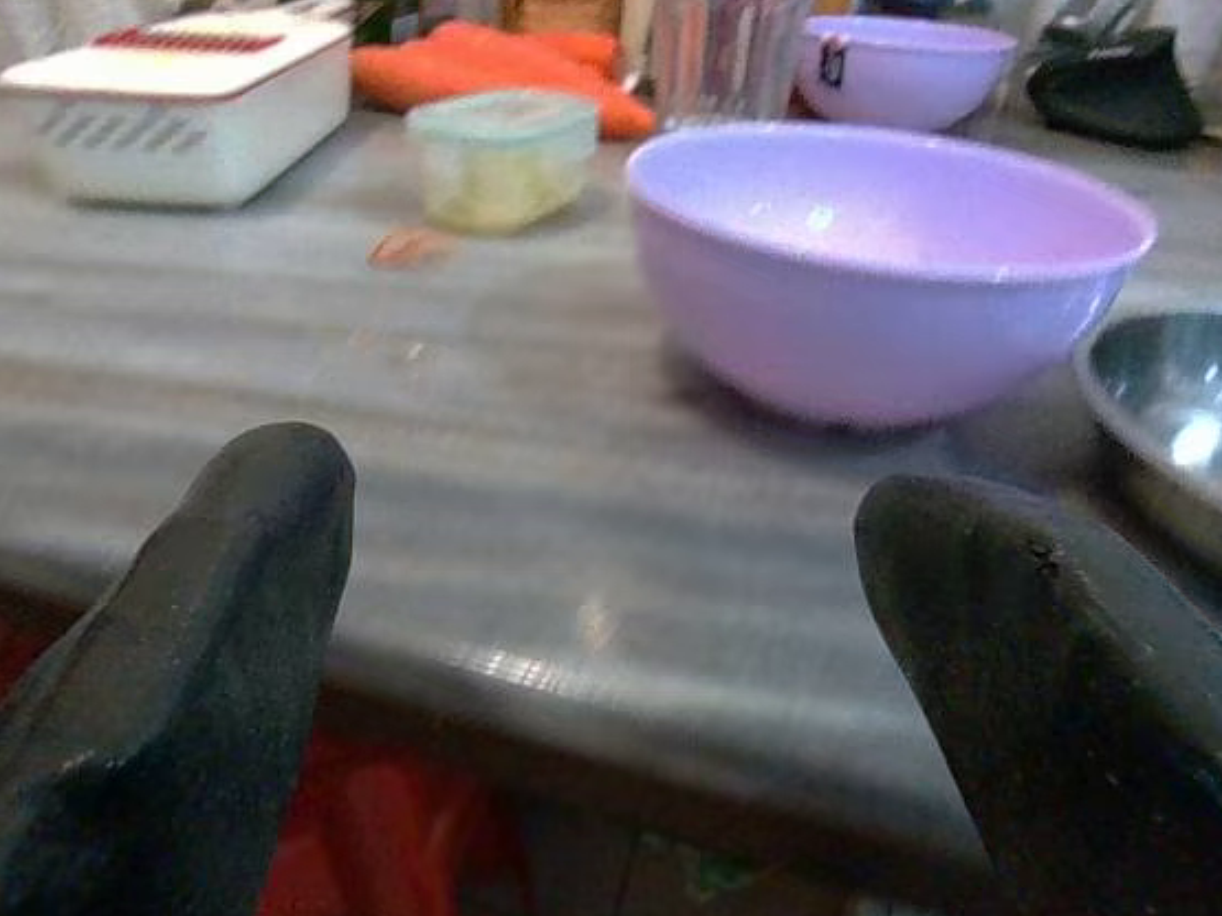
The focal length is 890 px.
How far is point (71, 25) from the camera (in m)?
0.85
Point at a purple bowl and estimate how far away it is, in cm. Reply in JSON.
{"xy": [879, 267], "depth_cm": 19.3}
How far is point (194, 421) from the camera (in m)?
0.25
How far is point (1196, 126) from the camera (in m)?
0.59
